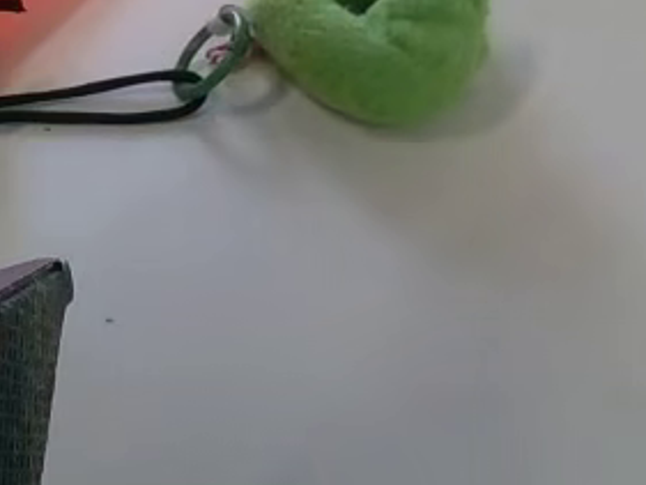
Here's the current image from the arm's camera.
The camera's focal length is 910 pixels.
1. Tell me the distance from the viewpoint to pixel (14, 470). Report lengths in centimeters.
From the lens, pixel (14, 470) is about 8.1 cm away.
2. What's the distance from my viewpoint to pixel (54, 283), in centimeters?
Pixel (54, 283) appears at a camera distance of 9.8 cm.
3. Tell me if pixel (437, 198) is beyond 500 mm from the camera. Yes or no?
no
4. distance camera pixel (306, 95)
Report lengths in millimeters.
Pixel (306, 95) appears at a camera distance of 209 mm.
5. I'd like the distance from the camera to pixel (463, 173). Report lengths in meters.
The range from the camera to pixel (463, 173) is 0.195 m.
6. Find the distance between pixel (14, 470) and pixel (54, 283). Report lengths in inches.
A straight line from pixel (14, 470) to pixel (54, 283) would be 0.9 in long.
